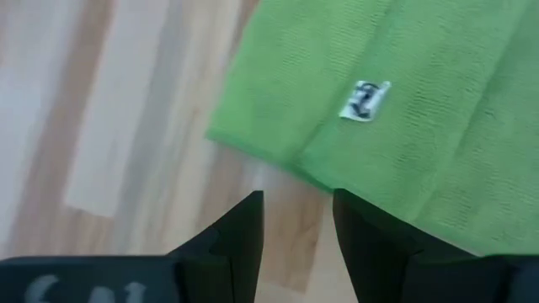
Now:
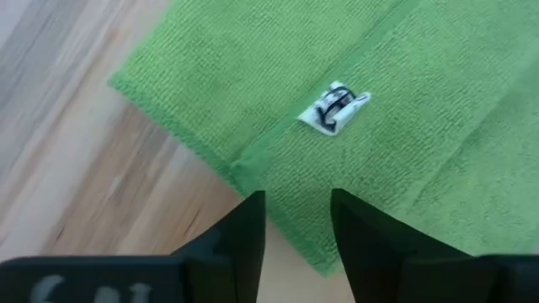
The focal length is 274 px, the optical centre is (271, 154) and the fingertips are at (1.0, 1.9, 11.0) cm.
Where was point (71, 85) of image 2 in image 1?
[177, 149]
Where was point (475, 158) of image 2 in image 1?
[502, 102]
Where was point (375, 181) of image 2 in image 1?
[416, 144]
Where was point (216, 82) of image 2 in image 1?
[272, 113]
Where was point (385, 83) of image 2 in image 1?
[400, 69]
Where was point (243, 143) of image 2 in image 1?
[302, 147]
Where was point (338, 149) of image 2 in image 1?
[378, 129]
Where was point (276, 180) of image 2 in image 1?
[336, 165]
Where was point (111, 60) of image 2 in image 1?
[200, 124]
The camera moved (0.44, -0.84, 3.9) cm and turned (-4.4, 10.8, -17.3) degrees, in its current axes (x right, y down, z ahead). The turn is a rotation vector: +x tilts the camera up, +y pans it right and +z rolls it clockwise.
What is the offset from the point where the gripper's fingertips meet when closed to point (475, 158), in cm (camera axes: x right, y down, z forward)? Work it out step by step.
Same point in image 1: (502, 102)
Lens distortion: small
Without the rotation = (502, 102) rotated by (4.4, -10.8, 17.3) degrees = (434, 144)
Parallax in x = 434 − 475 = -41 px
Pixels from centre = 434 − 271 = 163 px
Depth = (focal length × move right − pixels from centre × move ahead) ÷ parallax = (274 × 0.44 − 163 × 3.9) ÷ (-41) = (120.56 − 635.7) ÷ (-41) = -515.14 ÷ (-41) = 12.6 cm
Right of the camera = (x − centre x) × depth ÷ focal length = (475 − 271) × 12.6 ÷ 274 = 9.4 cm
Down from the camera = (y − centre y) × depth ÷ focal length = (158 − 154) × 12.6 ÷ 274 = 0.2 cm
Offset = (right, down, depth) − fingertips = (9.4, 0.2, 12.6) − (1.0, 1.9, 11.0) = (8.4, -1.7, 1.6) cm
Would closing now pinch that exact spot? no
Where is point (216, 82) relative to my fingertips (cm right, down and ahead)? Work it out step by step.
Same point in image 1: (272, 113)
Lens distortion: small
Without the rotation = (272, 113) rotated by (4.4, -10.8, 17.3) degrees = (236, 85)
Parallax in x = 236 − 216 = 20 px
Pixels from centre = 236 − 271 = -35 px
Depth = (focal length × move right − pixels from centre × move ahead) ÷ parallax = (274 × 0.44 − (-35) × 3.9) ÷ 20 = (120.56 − (-136.5)) ÷ 20 = 257.06 ÷ 20 = 12.9 cm
Right of the camera = (x − centre x) × depth ÷ focal length = (216 − 271) × 12.9 ÷ 274 = -2.6 cm
Down from the camera = (y − centre y) × depth ÷ focal length = (82 − 154) × 12.9 ÷ 274 = -3.4 cm
Offset = (right, down, depth) − fingertips = (-2.6, -3.4, 12.9) − (1.0, 1.9, 11.0) = (-3.6, -5.3, 1.9) cm
Would closing now pinch that exact spot? no
